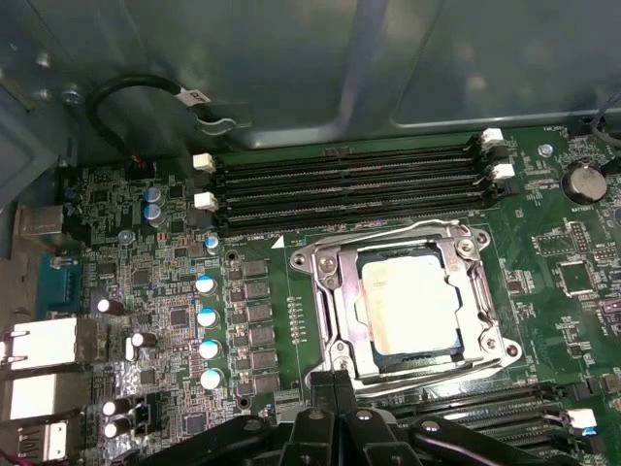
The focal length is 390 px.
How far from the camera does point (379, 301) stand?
0.579 feet

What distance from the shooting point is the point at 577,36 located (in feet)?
0.521

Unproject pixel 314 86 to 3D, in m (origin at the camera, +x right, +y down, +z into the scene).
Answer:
(0.003, -0.066, 0.170)

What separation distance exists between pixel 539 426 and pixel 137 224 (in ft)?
0.680

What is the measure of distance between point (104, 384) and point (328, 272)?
4.33 inches

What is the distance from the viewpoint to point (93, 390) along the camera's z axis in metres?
0.164

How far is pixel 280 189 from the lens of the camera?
19.5 centimetres

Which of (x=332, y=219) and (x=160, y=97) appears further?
(x=332, y=219)

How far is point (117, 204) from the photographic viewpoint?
190 millimetres

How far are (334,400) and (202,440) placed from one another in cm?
4.7

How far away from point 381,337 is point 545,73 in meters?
0.146

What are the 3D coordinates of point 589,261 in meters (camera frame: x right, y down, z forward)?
(0.146, 0.013, 0.198)

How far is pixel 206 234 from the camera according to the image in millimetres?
187

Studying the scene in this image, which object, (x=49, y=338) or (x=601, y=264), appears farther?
(x=601, y=264)

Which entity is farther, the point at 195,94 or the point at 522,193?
the point at 522,193

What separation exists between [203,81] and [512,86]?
146mm

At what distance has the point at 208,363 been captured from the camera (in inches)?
6.71

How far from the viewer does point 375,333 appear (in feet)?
0.565

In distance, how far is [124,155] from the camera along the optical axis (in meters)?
0.178

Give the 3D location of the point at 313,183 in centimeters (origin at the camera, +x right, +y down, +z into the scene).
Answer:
(0.3, -2.7, 19.7)

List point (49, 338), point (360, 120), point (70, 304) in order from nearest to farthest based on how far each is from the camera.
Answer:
point (49, 338), point (70, 304), point (360, 120)

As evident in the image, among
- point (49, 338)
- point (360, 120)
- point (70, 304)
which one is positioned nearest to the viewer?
point (49, 338)

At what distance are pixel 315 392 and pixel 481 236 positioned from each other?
0.122m
